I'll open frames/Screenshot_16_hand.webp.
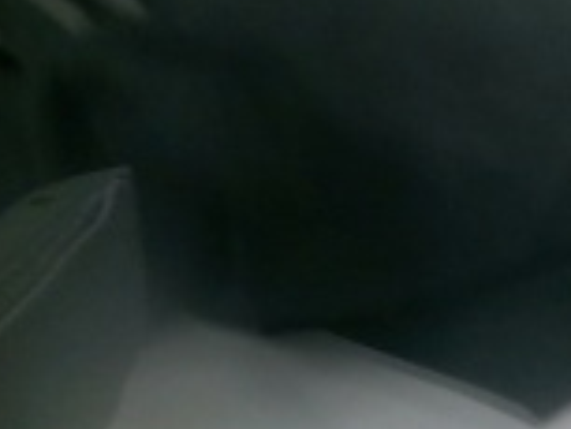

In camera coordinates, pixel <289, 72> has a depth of 15 centimetres.
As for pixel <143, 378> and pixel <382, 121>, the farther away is pixel <143, 378>.
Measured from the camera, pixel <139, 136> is 16 centimetres away.
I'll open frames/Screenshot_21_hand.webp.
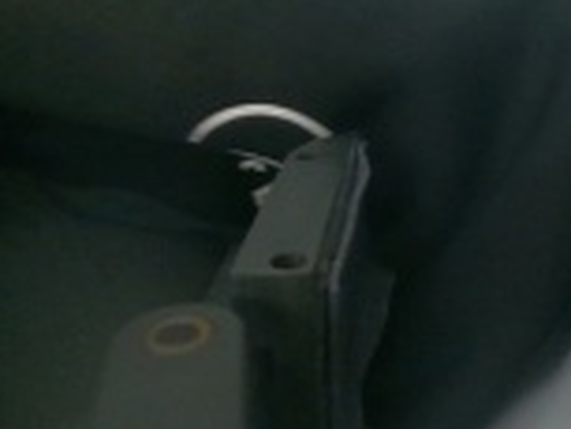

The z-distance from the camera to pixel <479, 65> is 10 centimetres.
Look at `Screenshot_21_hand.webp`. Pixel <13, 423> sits 10 centimetres from the camera.
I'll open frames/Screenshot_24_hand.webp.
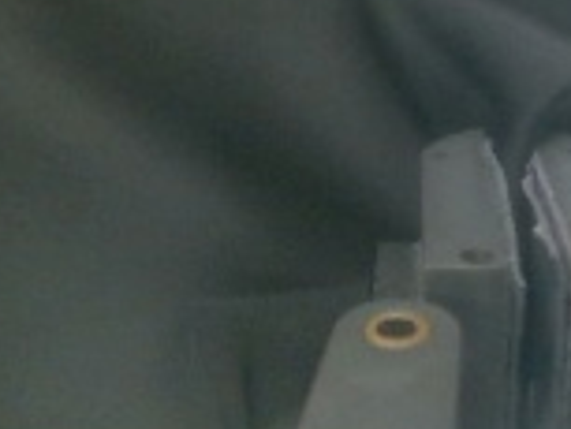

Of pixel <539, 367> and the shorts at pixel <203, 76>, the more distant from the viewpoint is the shorts at pixel <203, 76>.
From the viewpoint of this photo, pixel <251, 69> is 16 centimetres away.
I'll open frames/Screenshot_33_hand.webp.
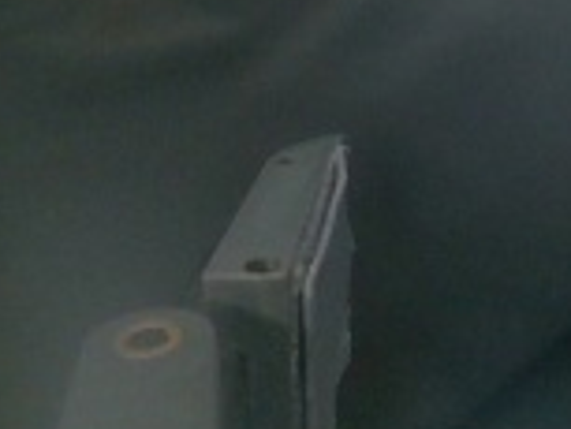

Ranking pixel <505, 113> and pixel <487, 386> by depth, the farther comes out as pixel <505, 113>.
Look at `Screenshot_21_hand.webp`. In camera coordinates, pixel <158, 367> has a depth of 7 centimetres.
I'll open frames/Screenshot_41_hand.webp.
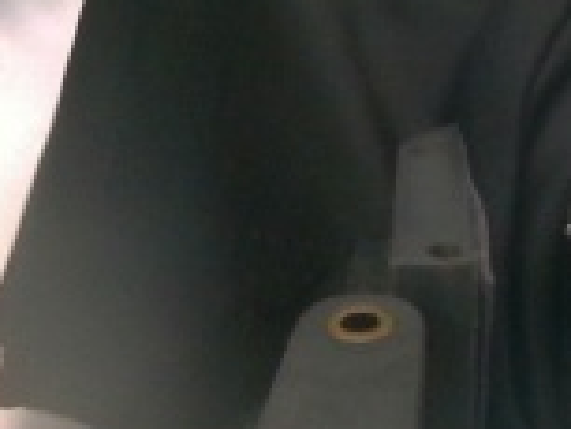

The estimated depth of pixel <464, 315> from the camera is 8 centimetres.
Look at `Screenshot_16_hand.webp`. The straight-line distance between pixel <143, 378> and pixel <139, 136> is 5 centimetres.
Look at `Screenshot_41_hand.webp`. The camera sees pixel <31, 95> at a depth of 28 centimetres.
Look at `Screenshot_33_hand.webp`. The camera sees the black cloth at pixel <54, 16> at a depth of 18 centimetres.
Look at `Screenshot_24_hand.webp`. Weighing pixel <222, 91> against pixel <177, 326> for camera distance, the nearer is pixel <177, 326>.
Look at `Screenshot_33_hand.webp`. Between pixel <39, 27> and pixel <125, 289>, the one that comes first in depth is pixel <125, 289>.
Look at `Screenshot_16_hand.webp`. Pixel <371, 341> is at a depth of 17 centimetres.
